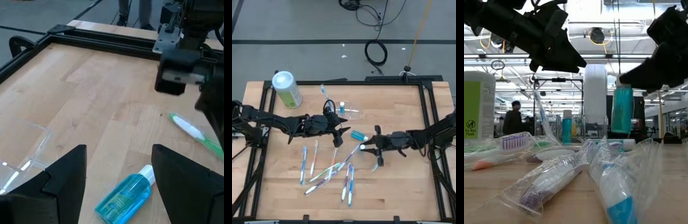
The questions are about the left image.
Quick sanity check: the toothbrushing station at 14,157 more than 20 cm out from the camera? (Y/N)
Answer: Y
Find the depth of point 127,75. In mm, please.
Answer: 458 mm
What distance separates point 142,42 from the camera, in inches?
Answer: 21.3 in
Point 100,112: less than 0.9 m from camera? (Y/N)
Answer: Y
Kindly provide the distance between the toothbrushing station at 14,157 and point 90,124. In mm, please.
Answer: 127 mm
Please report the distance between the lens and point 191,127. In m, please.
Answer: 0.336 m
